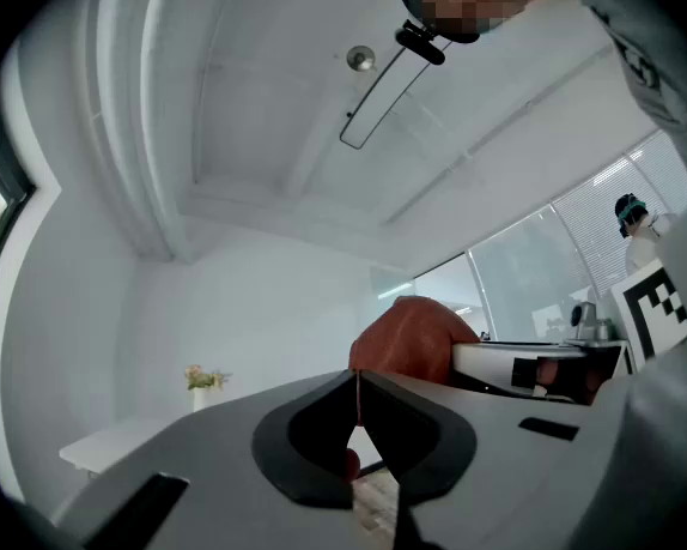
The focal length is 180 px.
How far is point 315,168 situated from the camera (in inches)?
81.66

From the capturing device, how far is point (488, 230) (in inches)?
63.01

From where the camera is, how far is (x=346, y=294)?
1915 mm

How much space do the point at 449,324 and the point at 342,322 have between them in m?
1.687

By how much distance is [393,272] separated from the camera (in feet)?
7.774

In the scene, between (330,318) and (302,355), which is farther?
(330,318)

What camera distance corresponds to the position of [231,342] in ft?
4.120

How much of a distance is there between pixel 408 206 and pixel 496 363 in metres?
2.939

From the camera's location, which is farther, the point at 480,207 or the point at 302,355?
the point at 480,207

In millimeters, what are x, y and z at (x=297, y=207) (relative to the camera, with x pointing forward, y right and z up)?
(2194, -586, 847)

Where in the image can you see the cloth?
(408, 342)

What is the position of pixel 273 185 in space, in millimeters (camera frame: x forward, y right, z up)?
(2165, -918, 1167)

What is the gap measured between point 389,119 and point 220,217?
6.625 feet

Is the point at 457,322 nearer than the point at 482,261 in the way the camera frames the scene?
Yes

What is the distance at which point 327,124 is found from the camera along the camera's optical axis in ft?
4.941

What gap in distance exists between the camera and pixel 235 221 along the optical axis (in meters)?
1.716

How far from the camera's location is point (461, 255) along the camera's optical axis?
1.968m

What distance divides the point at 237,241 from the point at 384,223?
223.2 cm
